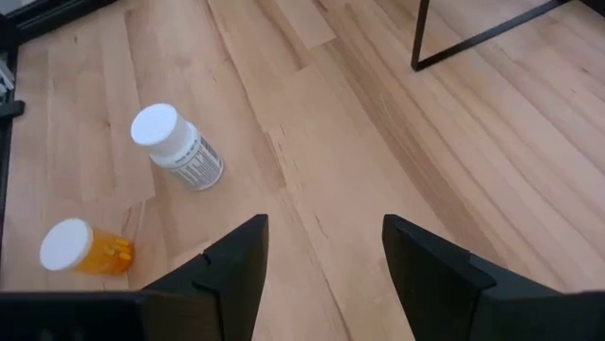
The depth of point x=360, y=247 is 280mm.
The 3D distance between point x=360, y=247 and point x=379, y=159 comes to 91mm.
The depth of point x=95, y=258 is 273mm.
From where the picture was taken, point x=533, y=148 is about 289mm away.
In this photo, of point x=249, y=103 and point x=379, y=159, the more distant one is point x=249, y=103.
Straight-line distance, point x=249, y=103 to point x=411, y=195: 215mm.
